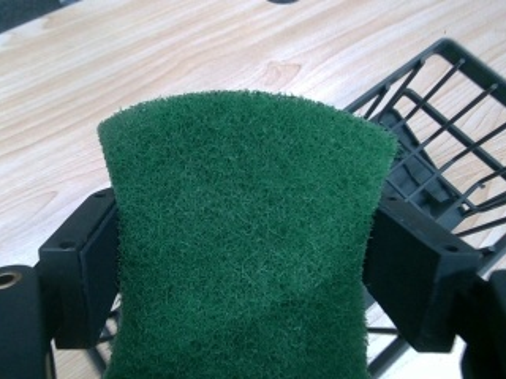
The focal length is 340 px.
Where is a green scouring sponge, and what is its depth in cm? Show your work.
Location: (244, 237)
Edges: (120, 234), (369, 234)
Size in the image = 369 - 120 = 249 px
Physical size ≈ 5.9 cm
Distance from the camera = focal length * physical size / size in the image = 340 * 5.9 / 249 = 8.1 cm
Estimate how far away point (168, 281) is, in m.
0.078
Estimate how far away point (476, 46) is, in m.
0.307
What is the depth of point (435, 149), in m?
0.270
